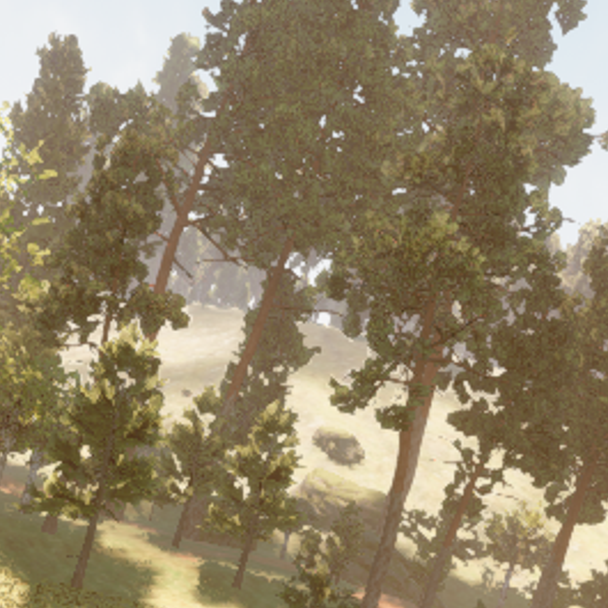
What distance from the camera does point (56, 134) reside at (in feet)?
221

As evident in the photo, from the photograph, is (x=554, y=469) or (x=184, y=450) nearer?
(x=554, y=469)

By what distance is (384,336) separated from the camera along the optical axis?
4389cm

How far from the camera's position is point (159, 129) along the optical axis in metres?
44.8

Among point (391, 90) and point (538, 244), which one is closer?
point (538, 244)

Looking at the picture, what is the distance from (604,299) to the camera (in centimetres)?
5174

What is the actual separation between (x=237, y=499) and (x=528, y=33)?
159 ft

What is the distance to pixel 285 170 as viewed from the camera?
6021 cm

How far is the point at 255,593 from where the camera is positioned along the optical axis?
42425mm

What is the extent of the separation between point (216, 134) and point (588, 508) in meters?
40.2

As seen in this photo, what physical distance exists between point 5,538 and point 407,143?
4112cm

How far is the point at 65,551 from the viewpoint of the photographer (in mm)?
39432

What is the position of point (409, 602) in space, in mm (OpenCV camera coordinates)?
(8096, 23135, 55648)

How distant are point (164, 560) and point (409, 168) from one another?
28577 millimetres

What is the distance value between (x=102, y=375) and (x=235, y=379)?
23599 millimetres

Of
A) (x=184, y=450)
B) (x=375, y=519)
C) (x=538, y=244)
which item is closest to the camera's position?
(x=538, y=244)

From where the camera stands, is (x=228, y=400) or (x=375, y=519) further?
(x=375, y=519)

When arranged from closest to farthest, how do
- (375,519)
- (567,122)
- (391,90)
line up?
(567,122) < (391,90) < (375,519)

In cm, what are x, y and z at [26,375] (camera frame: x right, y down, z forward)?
(-1535, 383, 3866)

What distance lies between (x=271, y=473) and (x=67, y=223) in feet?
124

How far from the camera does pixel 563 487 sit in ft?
171

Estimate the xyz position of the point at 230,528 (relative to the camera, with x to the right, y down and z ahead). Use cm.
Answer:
(-423, 1291, 4056)

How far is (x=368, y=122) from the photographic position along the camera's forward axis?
59256mm
